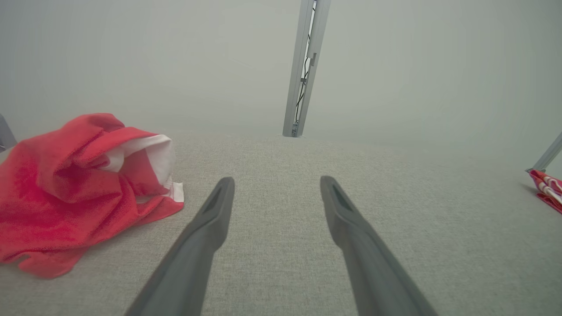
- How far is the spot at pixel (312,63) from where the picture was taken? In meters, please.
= 0.631
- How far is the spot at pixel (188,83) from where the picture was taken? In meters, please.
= 0.621
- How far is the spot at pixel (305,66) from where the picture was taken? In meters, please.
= 0.634
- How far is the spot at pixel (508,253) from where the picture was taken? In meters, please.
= 0.229
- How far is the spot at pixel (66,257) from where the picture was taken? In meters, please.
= 0.164
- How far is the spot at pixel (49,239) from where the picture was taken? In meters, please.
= 0.158
